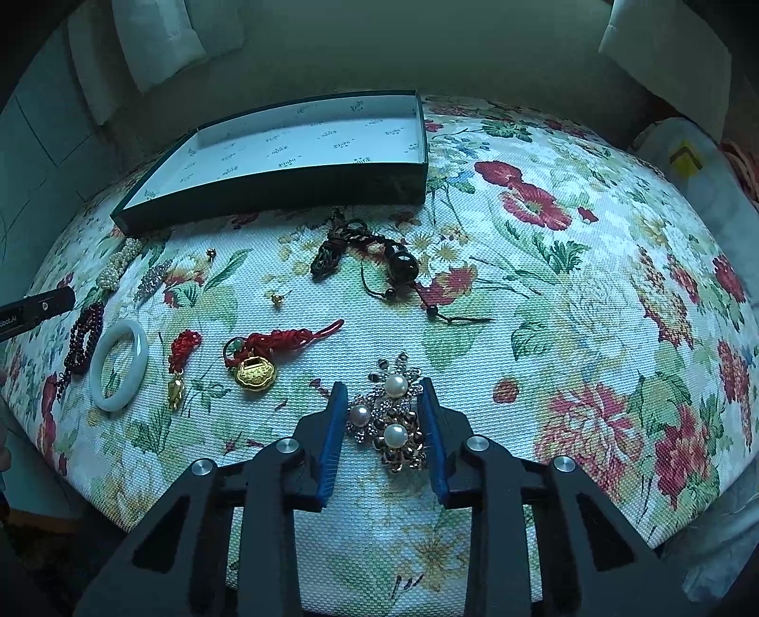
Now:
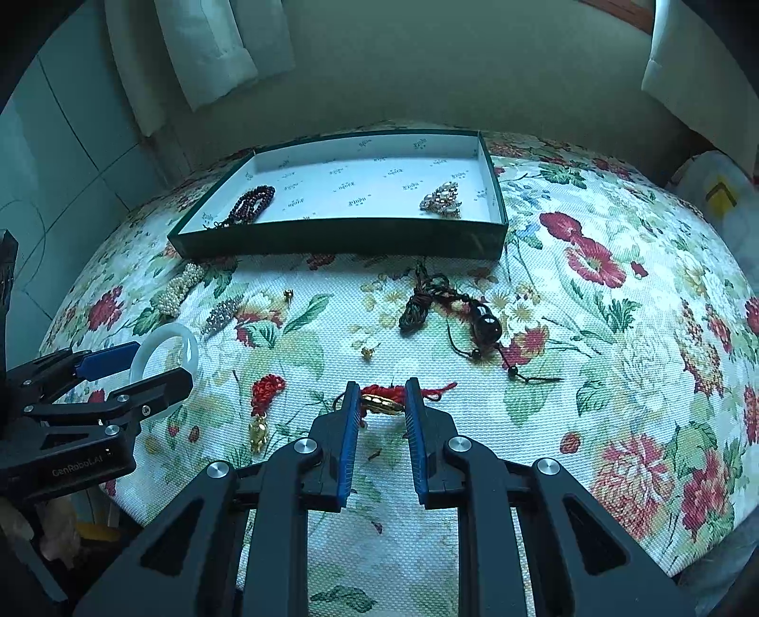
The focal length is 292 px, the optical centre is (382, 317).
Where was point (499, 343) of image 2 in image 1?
[417, 282]
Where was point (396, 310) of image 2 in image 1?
[311, 257]
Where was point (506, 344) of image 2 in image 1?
[426, 284]
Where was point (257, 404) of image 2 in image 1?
[174, 360]
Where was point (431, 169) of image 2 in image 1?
[365, 128]
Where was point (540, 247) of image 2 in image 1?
[472, 191]
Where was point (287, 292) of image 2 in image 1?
[210, 251]
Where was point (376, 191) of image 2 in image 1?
[307, 152]
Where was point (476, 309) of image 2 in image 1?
[390, 248]
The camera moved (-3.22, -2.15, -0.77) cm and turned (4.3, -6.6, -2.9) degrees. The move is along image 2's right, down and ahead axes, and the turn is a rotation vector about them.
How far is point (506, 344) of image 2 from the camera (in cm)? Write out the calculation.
Match in image 1: (426, 284)
Lens distortion: too large to triangulate
Depth by eye ~ 16.8 cm
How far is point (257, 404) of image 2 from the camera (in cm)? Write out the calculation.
Match in image 1: (174, 360)
Lens distortion: too large to triangulate
Depth by eye ~ 15.3 cm
